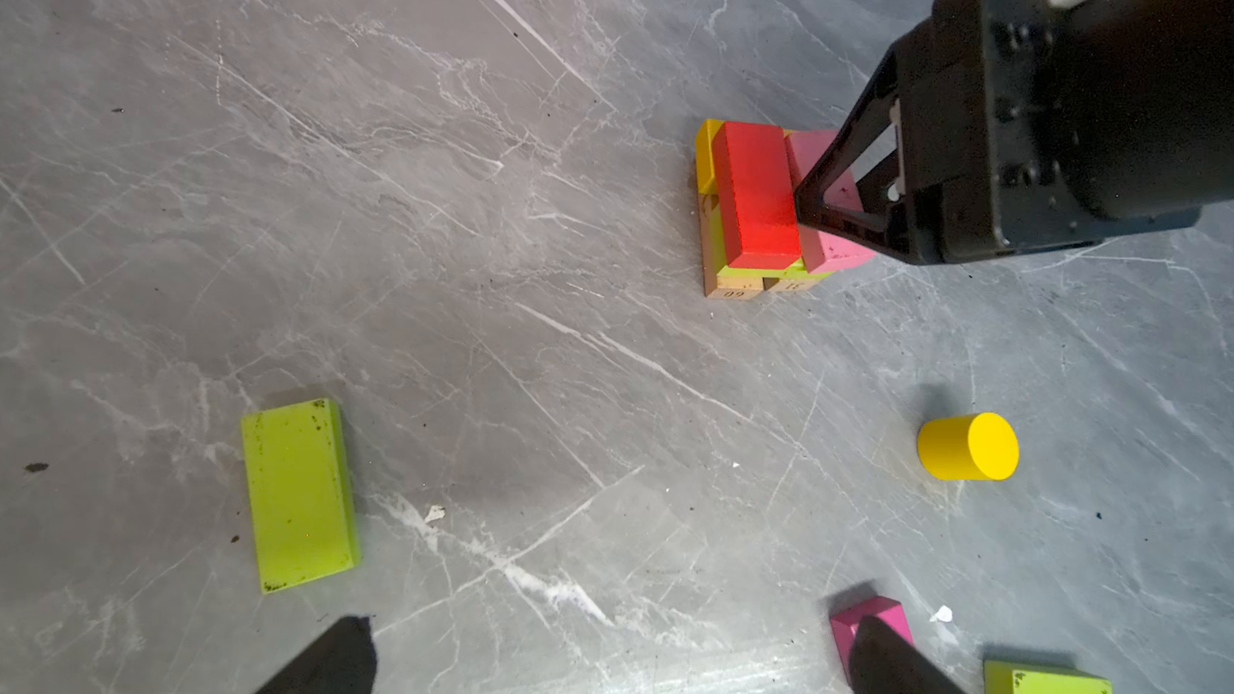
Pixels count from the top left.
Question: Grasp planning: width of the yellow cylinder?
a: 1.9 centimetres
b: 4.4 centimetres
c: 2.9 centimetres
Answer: c

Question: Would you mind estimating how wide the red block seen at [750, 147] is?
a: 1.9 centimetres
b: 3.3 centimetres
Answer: b

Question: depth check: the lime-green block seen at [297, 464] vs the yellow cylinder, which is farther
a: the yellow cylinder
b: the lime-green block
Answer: a

